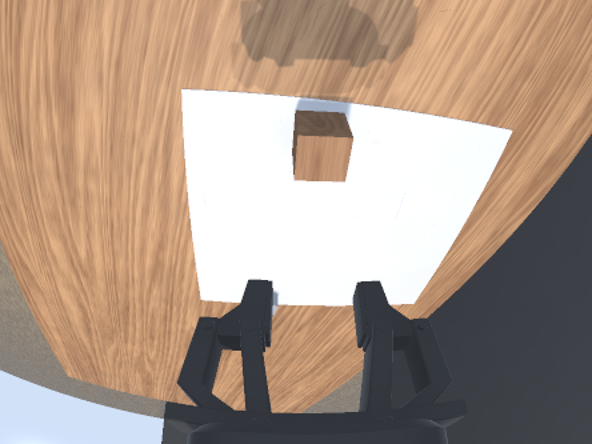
Q: Measure the sideways offset of the point at (319, 56) from the jaws.
A: right by 0.7 centimeters
Q: Does the point at (564, 151) sit on the left-hand side of the gripper in this picture? Return a boolean.
A: false
Q: how far left-right is the block near (320, 146) relative to the hand
A: right by 0.7 centimeters
Q: distance camera the block near (320, 146)
A: 21.7 centimeters
Q: How much more must the gripper move forward for its fingers to be level with the point at (319, 56)?
A: 14.1 centimeters
Q: How much further along its pointing direction must the tool tip go to reach the level of the point at (564, 151)?
A: 15.6 centimeters
